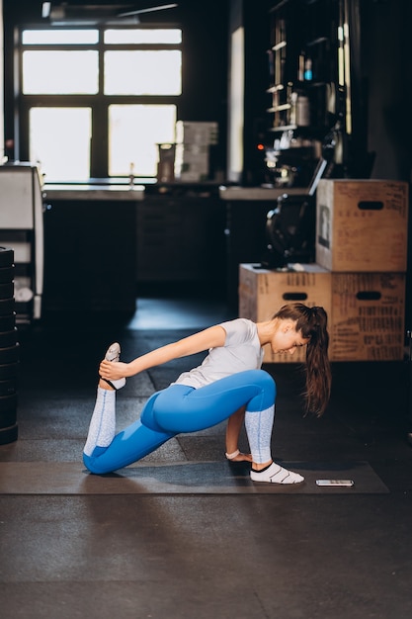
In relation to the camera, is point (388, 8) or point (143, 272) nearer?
point (388, 8)

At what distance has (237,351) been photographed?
419 centimetres

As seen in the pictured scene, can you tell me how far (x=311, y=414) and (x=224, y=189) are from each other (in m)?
4.12

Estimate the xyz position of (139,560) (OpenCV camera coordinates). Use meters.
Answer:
(-0.20, 0.77, 3.36)

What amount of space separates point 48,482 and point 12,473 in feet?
0.69

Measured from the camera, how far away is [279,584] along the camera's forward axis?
316 cm

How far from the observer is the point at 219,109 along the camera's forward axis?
1405 cm

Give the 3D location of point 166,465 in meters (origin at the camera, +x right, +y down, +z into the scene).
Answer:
(-0.16, 0.64, 4.48)

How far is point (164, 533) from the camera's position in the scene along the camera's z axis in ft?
11.9

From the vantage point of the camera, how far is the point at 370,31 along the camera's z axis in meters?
8.24

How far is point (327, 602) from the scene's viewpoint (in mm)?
3025

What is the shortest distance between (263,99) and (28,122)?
365cm

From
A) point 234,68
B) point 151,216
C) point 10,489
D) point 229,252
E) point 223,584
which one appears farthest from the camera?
point 234,68

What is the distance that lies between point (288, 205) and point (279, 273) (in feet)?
2.86

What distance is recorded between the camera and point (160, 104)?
565 inches

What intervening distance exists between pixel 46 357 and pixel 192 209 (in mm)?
4522

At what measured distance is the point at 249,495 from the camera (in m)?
4.05

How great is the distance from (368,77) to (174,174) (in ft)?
13.5

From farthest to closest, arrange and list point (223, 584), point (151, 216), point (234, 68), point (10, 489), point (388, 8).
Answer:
point (234, 68) → point (151, 216) → point (388, 8) → point (10, 489) → point (223, 584)

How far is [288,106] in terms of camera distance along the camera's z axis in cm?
1073

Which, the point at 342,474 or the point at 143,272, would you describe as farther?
the point at 143,272

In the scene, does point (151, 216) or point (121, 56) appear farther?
point (121, 56)

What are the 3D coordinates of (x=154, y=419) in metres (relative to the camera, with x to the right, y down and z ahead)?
(-0.19, 0.41, 4.07)
